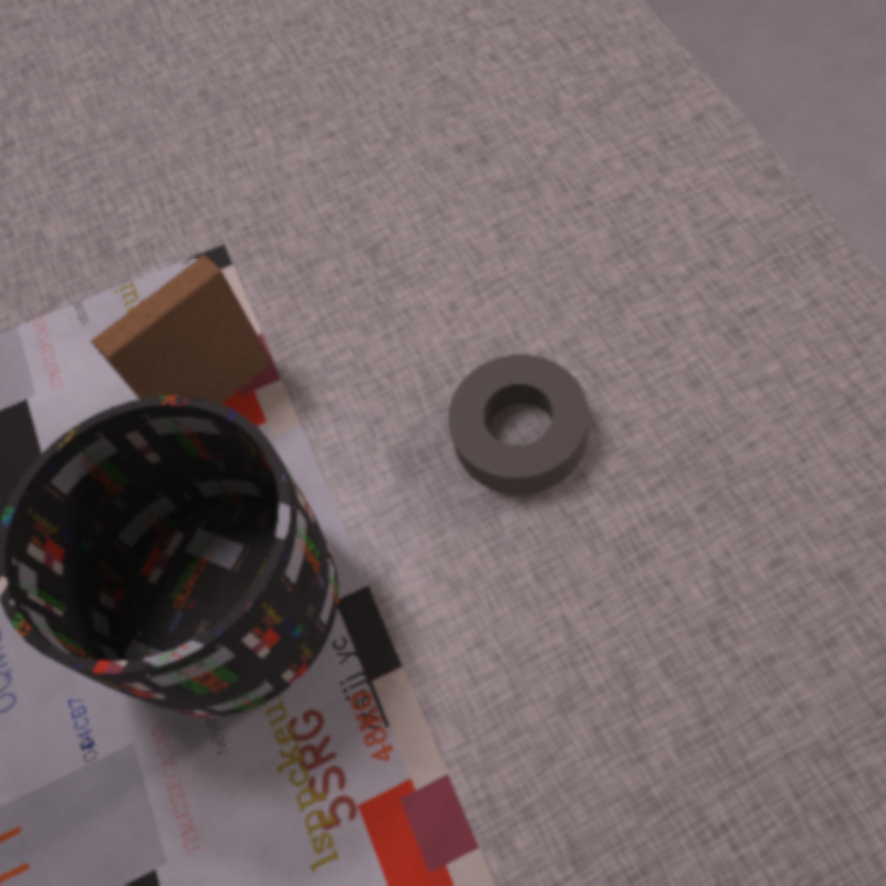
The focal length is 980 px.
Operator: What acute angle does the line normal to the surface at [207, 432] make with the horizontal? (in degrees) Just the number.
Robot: 1
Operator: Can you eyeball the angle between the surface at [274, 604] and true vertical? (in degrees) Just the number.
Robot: 0
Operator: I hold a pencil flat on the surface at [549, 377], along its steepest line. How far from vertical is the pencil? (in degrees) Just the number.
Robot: 90
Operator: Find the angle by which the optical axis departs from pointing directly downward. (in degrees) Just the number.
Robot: 28
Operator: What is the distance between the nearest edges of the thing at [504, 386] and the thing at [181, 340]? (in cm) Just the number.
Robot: 9.9
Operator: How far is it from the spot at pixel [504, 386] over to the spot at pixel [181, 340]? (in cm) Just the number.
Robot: 14.4
